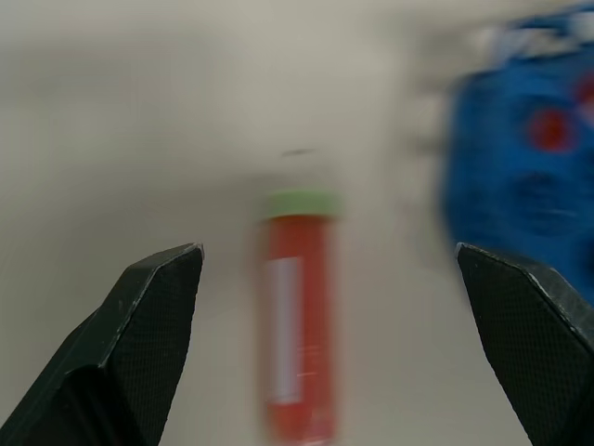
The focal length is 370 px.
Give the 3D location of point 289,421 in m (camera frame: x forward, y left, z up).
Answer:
(0.151, 0.003, -0.082)

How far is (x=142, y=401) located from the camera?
0.211 ft

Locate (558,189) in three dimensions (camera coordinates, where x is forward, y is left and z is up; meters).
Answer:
(0.155, -0.112, 0.015)

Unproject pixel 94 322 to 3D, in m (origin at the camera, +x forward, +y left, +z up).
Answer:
(0.062, 0.035, -0.017)

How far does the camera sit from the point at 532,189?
0.16m

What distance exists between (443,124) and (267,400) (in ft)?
0.54

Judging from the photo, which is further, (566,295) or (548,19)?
(548,19)

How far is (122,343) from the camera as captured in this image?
60 mm

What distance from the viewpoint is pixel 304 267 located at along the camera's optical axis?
0.518ft

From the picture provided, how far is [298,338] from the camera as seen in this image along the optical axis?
15.2cm

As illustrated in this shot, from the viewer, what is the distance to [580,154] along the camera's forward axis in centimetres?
15.8

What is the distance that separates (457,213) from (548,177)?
0.04 m

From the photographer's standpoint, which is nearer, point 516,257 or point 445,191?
point 516,257

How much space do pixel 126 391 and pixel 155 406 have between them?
0.01 m

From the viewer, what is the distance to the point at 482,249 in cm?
8.8

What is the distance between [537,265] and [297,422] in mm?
118

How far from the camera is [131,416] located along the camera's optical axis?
61mm

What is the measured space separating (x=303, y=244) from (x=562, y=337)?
107mm

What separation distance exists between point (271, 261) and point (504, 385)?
0.332ft

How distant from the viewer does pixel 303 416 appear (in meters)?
0.15

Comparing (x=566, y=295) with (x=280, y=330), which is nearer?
(x=566, y=295)
